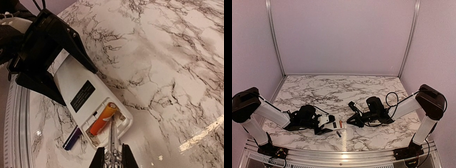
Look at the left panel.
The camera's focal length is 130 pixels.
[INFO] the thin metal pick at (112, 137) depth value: 9.9 centimetres
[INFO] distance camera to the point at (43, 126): 20.1 centimetres
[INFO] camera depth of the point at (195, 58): 14.9 centimetres
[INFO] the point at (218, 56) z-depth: 13.4 centimetres
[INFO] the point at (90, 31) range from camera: 28.2 centimetres
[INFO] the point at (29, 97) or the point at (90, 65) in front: the point at (90, 65)
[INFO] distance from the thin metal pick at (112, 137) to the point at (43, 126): 15.9 centimetres
